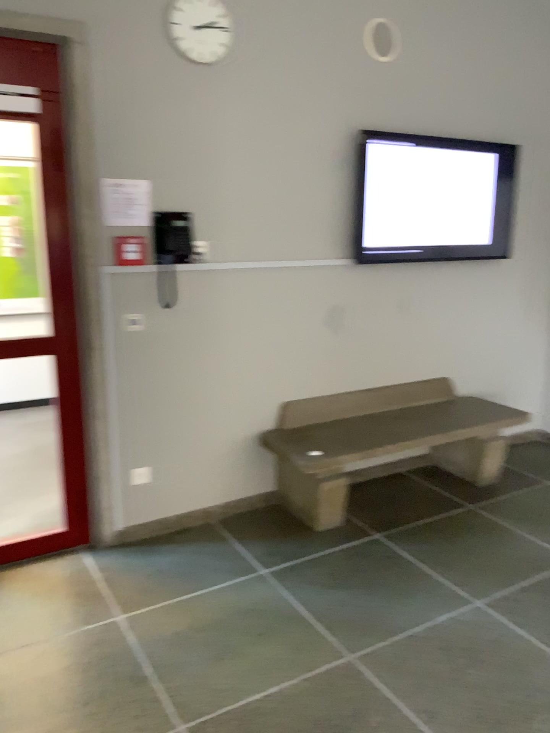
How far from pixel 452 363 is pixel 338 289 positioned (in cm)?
113

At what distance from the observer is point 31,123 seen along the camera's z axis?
2674mm

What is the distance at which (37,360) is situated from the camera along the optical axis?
9.55 ft

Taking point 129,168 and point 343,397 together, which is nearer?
point 129,168

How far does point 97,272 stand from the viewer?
289 centimetres

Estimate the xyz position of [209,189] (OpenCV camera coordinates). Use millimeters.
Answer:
(-330, -865, 3127)

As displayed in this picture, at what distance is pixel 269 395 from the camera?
3545mm

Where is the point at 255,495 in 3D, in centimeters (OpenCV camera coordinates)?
(-11, 80, 357)

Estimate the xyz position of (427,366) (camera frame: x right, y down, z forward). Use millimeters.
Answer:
(1032, 54, 4133)

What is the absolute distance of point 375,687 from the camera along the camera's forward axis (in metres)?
2.18

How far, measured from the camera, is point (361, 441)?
3.42 m

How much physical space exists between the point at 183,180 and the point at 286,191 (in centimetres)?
60

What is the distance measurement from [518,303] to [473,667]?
2665mm

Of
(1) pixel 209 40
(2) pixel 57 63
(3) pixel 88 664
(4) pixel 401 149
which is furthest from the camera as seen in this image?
(4) pixel 401 149

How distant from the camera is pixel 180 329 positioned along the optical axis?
3.18 meters

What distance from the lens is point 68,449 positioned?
301 centimetres

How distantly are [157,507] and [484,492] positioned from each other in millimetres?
1958

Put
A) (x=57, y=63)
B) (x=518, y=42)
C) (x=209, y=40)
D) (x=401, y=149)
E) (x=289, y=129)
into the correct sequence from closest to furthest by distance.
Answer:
1. (x=57, y=63)
2. (x=209, y=40)
3. (x=289, y=129)
4. (x=401, y=149)
5. (x=518, y=42)

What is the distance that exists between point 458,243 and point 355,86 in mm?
1165

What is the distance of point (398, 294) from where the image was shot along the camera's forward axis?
3.89 m

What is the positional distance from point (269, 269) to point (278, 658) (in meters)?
1.94

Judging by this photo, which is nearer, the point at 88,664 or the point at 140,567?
the point at 88,664

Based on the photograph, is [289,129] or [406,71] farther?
[406,71]
